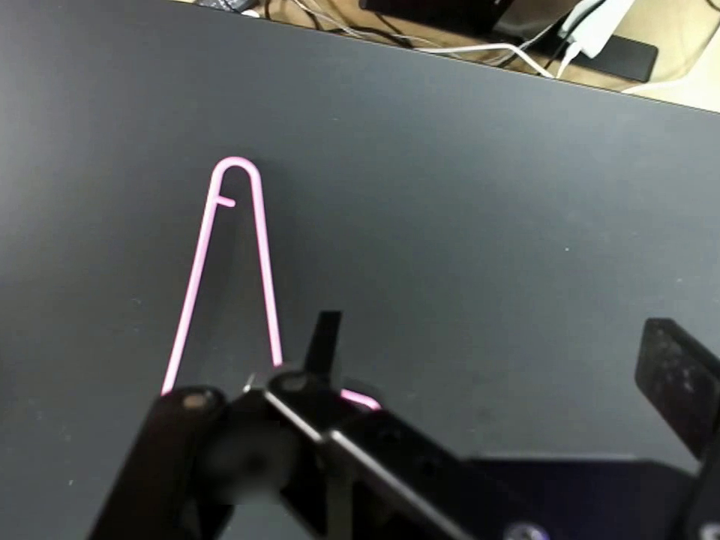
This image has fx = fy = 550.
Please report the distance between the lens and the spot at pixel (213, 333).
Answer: Looks like 498 mm.
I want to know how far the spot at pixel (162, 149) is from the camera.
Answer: Around 470 mm.
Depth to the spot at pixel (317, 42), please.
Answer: Roughly 441 mm from the viewpoint.
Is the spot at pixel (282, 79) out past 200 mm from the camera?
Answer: Yes.
